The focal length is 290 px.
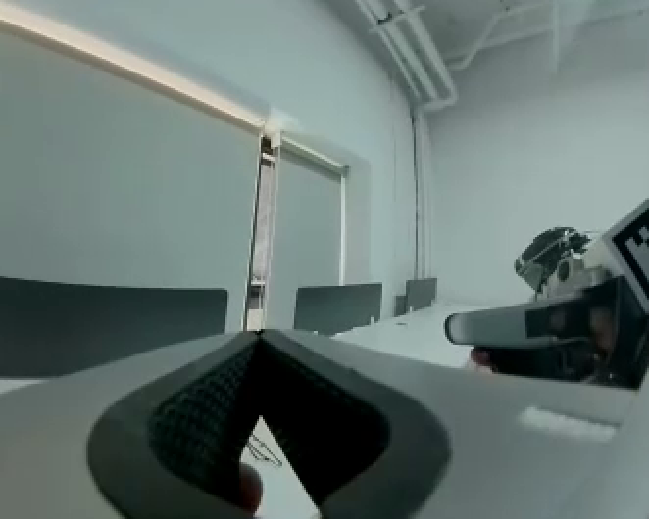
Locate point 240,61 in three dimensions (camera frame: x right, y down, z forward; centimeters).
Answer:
(-31.2, -77.9, 95.8)

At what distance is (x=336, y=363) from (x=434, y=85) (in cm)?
323.8

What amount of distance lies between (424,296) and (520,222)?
45.57 inches

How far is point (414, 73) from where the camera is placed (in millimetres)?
2305

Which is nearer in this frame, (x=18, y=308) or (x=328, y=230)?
(x=18, y=308)

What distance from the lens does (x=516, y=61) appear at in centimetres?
254.4

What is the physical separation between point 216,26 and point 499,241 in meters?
2.830

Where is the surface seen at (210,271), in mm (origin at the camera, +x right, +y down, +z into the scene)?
(-425, 55, 1075)

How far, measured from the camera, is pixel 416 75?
2.331 m

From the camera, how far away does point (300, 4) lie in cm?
129.6

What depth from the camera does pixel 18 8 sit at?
337 mm

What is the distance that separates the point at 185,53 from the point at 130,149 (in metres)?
0.386

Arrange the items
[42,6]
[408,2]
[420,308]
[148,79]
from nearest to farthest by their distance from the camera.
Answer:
[42,6] → [148,79] → [408,2] → [420,308]

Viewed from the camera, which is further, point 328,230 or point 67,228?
point 328,230

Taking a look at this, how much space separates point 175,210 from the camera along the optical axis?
0.926 m

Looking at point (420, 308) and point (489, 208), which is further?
point (489, 208)

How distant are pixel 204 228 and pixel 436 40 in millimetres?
3311

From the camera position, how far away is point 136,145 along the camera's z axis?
2.541ft

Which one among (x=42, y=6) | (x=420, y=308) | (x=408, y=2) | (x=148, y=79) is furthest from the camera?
(x=420, y=308)

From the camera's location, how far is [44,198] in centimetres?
56.8

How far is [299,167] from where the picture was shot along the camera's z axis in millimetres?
1550

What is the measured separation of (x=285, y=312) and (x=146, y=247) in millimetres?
817

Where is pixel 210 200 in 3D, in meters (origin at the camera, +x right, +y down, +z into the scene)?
(-0.429, -0.216, 1.046)
